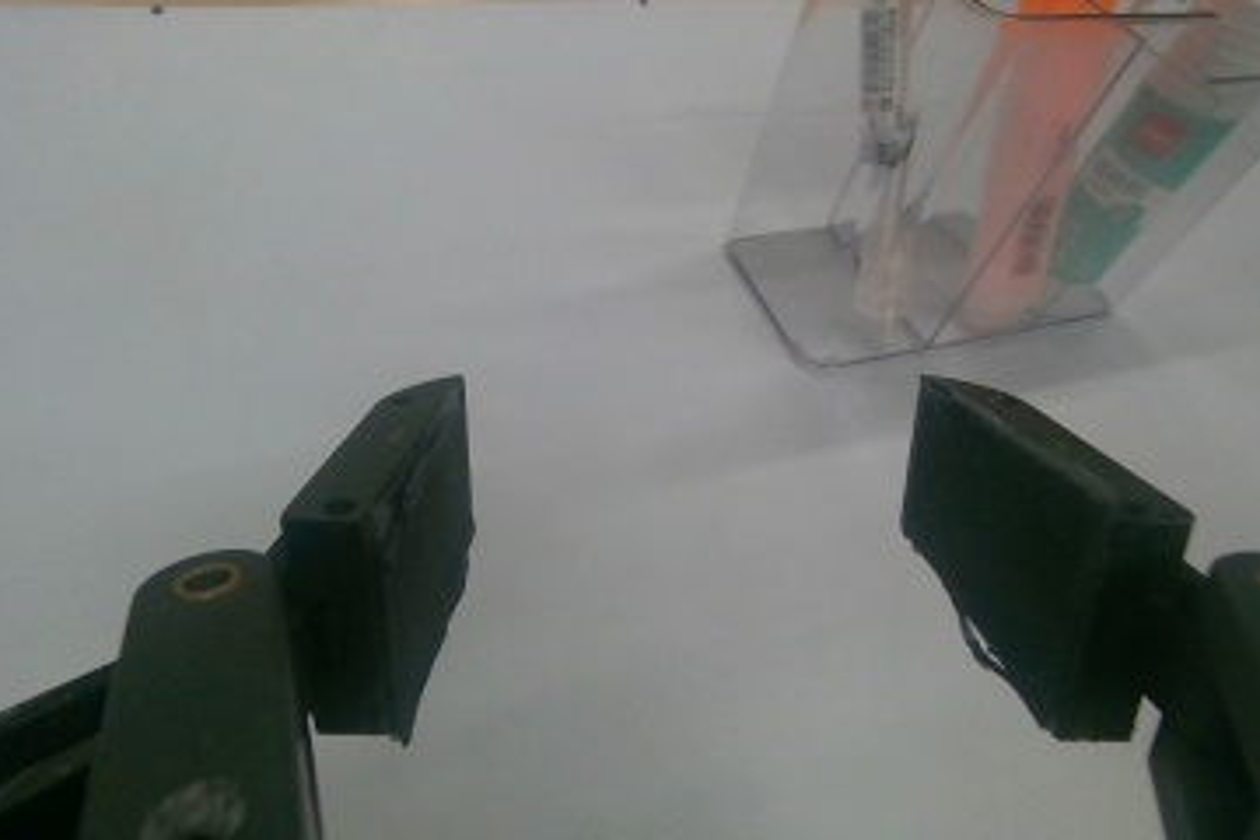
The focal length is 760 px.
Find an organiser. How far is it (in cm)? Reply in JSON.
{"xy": [1002, 148], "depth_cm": 16.6}
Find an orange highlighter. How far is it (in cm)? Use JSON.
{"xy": [1051, 54], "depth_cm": 14.8}
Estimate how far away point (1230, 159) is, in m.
0.200
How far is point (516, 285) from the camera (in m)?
0.223
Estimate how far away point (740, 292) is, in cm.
23.7
